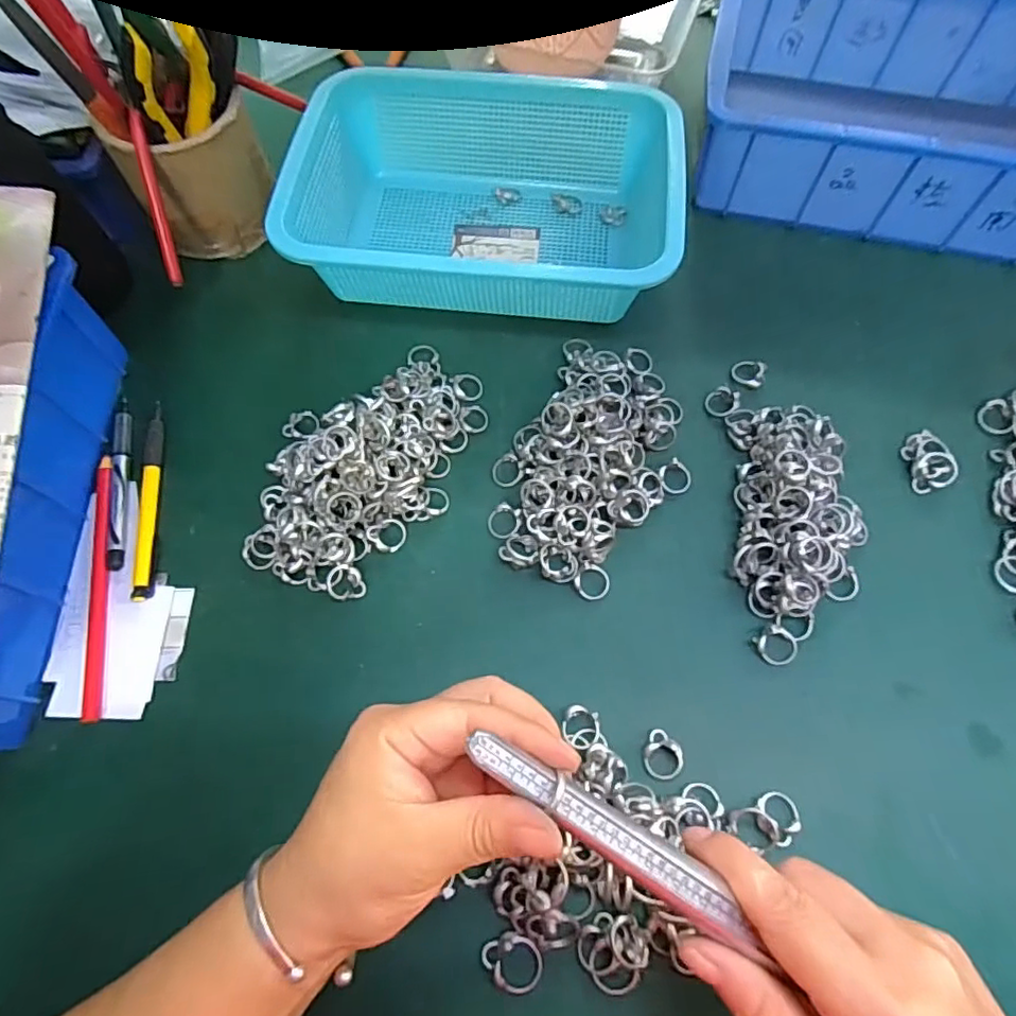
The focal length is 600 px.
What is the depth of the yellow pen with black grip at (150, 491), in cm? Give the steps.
Edge pixels: (155, 409), (142, 598)
Real size parallel to the image plane ≈ 12.2 cm
Size in the image = √((155 − 142)² + (598 − 409)²) = 189 px
Distance from the camera = focal length × real size / size in the image = 600 × 12.2 / 189 = 38.7 cm
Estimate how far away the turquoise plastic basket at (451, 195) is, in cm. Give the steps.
Edge pixels: (276, 178), (687, 213)
Real size parallel to the image plane ≈ 30.3 cm
Size in the image = √((687 − 276)² + (213 − 178)²) = 412 px
Distance from the camera = focal length × real size / size in the image = 600 × 30.3 / 412 = 44.1 cm
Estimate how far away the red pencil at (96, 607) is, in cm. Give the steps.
Edge pixels: (108, 456), (91, 724)
Real size parallel to the image plane ≈ 16.2 cm
Size in the image = √((108 − 91)² + (724 − 456)²) = 269 px
Distance from the camera = focal length × real size / size in the image = 600 × 16.2 / 269 = 36.1 cm
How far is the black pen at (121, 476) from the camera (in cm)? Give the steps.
Edge pixels: (124, 400), (114, 571)
Real size parallel to the image plane ≈ 11.1 cm
Size in the image = √((124 − 114)² + (571 − 400)²) = 171 px
Distance from the camera = focal length × real size / size in the image = 600 × 11.1 / 171 = 38.9 cm
